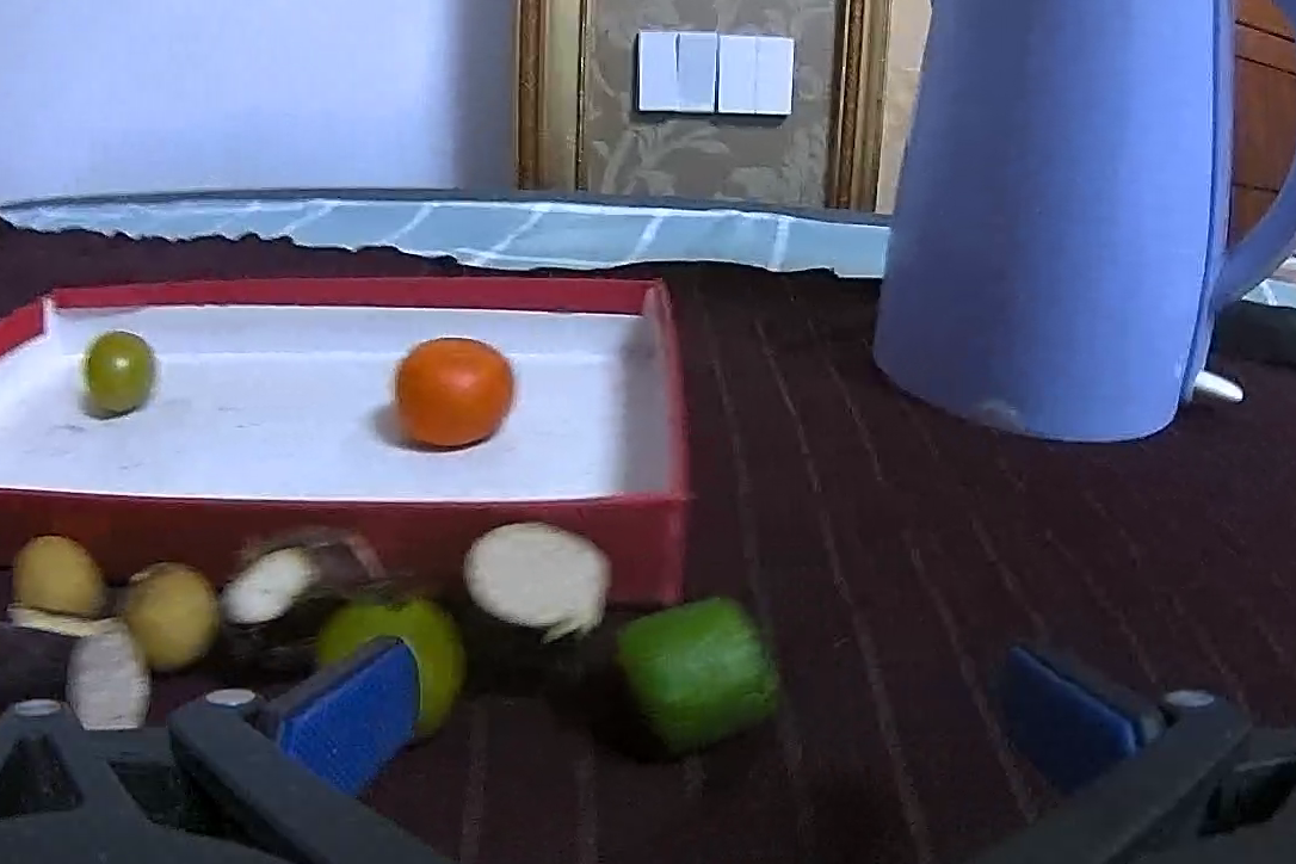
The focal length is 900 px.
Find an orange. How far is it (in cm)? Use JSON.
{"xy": [450, 384], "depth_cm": 28.7}
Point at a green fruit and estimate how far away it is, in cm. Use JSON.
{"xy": [118, 368], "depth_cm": 30.2}
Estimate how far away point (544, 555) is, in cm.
20.1
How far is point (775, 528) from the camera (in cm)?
26.9
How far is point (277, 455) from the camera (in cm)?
28.8
